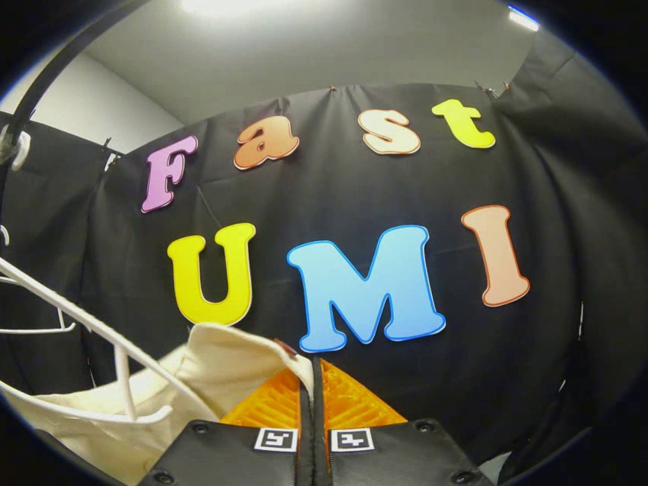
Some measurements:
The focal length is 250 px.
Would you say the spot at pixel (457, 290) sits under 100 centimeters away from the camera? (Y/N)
Y
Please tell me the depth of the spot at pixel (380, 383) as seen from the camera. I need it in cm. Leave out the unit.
49.9
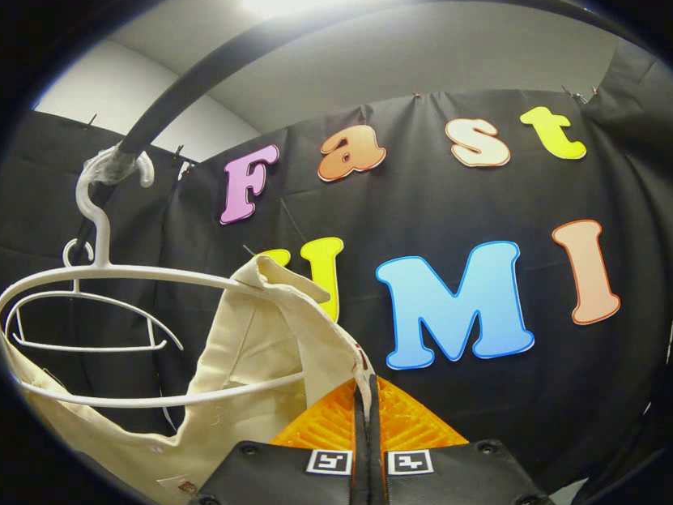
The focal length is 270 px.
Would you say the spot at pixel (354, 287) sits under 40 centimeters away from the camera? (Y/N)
N
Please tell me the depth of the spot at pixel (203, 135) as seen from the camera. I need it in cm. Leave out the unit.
211.9
